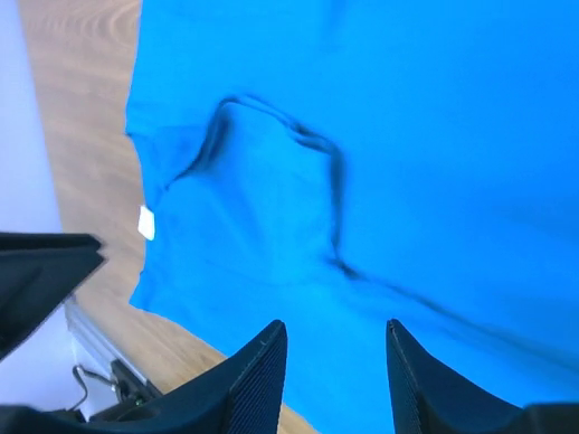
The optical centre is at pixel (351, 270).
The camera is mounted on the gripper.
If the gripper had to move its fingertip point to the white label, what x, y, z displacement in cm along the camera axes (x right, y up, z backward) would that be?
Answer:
(-19.1, 6.4, -26.9)
